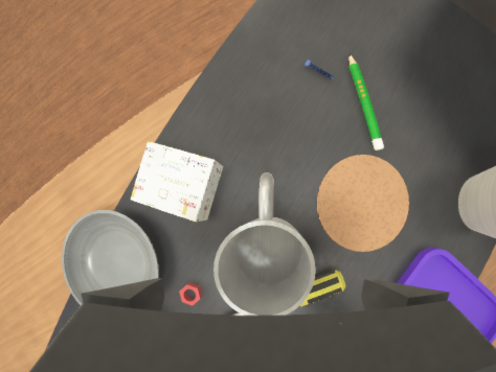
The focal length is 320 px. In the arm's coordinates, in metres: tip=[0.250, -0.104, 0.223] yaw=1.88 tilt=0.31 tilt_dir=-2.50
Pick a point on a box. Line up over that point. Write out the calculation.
Box: at (177, 182)
Going straight down, the gripper lands at: (271, 250)
Offset right in the image ≈ -0.081 m
Offset up in the image ≈ 0.063 m
Image right, in the arm's axes = (cos(yaw), sin(yaw)) = (cos(1.88), sin(1.88)) = (-0.304, 0.953)
Image up, in the arm's axes = (-sin(yaw), cos(yaw)) = (-0.953, -0.304)
Move = offset right × image right + offset up × image up = -0.081 × (-0.304, 0.953) + 0.063 × (-0.953, -0.304) = (-0.035, -0.096) m
Target = tip + move = (0.250, -0.104) + (-0.035, -0.096) = (0.215, -0.200) m
Distance to move = √((-0.035)² + (-0.096)²) = 0.102 m
Lined up already (within 0.02 m)? 0.102 ≥ 0.02, so no
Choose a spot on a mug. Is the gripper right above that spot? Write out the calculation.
Mug: at (265, 262)
Going straight down, the gripper lands at: (271, 250)
Offset right in the image ≈ -0.006 m
Offset up in the image ≈ -0.012 m
Image right, in the arm's axes = (cos(yaw), sin(yaw)) = (cos(1.88), sin(1.88)) = (-0.304, 0.953)
Image up, in the arm's axes = (-sin(yaw), cos(yaw)) = (-0.953, -0.304)
Move = offset right × image right + offset up × image up = -0.006 × (-0.304, 0.953) + (-0.012) × (-0.953, -0.304) = (0.013, -0.002) m
Target = tip + move = (0.250, -0.104) + (0.013, -0.002) = (0.263, -0.106) m
Distance to move = √(0.013² + (-0.002)²) = 0.013 m
Lined up (within 0.02 m)? 0.013 < 0.02, so yes
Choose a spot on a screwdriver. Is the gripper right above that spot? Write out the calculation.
Screwdriver: at (324, 287)
Going straight down, the gripper lands at: (271, 250)
Offset right in the image ≈ 0.050 m
Offset up in the image ≈ -0.032 m
Image right, in the arm's axes = (cos(yaw), sin(yaw)) = (cos(1.88), sin(1.88)) = (-0.304, 0.953)
Image up, in the arm's axes = (-sin(yaw), cos(yaw)) = (-0.953, -0.304)
Move = offset right × image right + offset up × image up = 0.050 × (-0.304, 0.953) + (-0.032) × (-0.953, -0.304) = (0.015, 0.057) m
Target = tip + move = (0.250, -0.104) + (0.015, 0.057) = (0.265, -0.047) m
Distance to move = √(0.015² + 0.057²) = 0.059 m
Lined up (within 0.02 m)? 0.059 ≥ 0.02, so no
